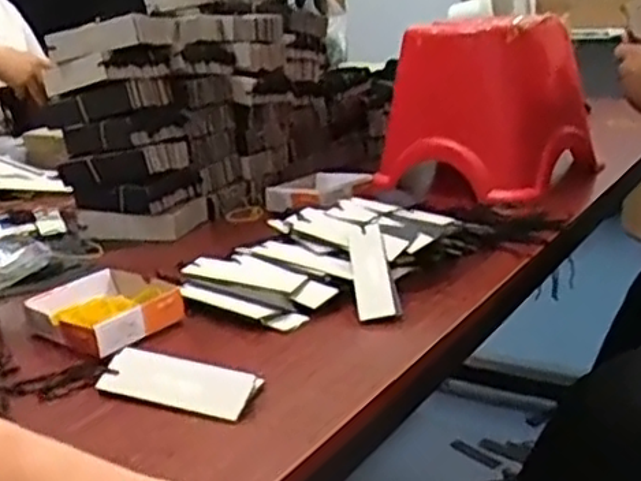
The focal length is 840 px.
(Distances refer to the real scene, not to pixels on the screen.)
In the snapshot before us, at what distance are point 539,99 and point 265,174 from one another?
401 mm

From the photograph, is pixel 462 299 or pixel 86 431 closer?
pixel 86 431

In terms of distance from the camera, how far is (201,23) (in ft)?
3.732

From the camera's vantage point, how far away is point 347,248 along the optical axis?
838 mm

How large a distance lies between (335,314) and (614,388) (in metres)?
0.477

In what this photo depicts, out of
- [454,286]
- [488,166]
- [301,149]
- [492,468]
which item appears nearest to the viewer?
[454,286]

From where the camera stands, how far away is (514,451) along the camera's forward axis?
190.6 cm

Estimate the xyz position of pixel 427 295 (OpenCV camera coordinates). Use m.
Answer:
(0.101, 0.052, 0.793)

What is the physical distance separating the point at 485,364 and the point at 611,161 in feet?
1.798

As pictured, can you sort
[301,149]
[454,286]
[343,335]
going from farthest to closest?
[301,149] → [454,286] → [343,335]

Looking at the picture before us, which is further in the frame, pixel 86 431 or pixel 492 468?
pixel 492 468

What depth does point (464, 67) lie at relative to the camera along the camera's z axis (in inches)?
45.21

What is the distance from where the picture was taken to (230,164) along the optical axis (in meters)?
1.169

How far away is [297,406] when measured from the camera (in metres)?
0.614

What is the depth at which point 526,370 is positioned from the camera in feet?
6.461

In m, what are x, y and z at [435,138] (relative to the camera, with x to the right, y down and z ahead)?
(0.164, -0.145, 1.196)

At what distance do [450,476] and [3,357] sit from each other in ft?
4.442

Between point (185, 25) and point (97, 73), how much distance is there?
16.4 centimetres

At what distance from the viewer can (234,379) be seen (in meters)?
0.617

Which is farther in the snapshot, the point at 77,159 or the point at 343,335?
the point at 77,159

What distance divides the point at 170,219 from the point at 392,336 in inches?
16.74

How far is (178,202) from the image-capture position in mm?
1073

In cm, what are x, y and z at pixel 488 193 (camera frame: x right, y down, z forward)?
(22.8, -6.4, 114.1)
